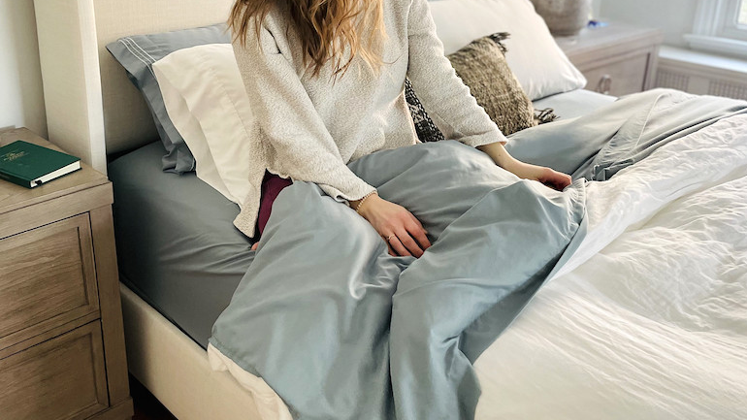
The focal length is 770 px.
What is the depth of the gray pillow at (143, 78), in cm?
175.7
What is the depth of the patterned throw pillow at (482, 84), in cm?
201.4
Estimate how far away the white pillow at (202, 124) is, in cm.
166.7
